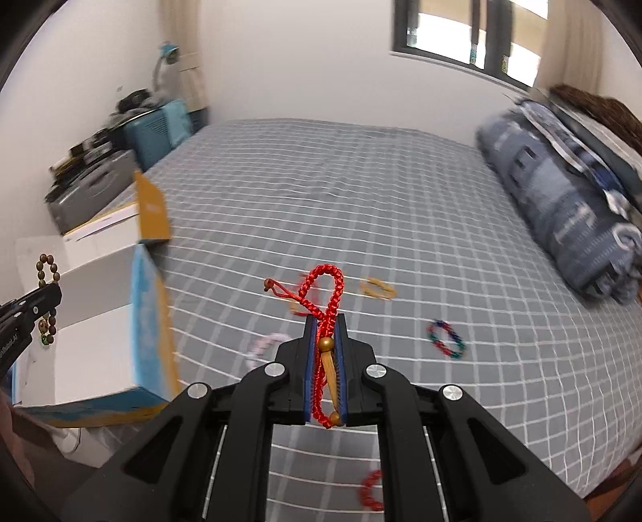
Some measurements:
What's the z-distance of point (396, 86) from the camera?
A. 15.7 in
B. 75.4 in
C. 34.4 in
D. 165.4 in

C

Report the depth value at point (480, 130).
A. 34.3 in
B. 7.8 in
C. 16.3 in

A

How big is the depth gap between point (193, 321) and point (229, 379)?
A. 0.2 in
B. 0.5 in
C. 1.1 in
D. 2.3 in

D

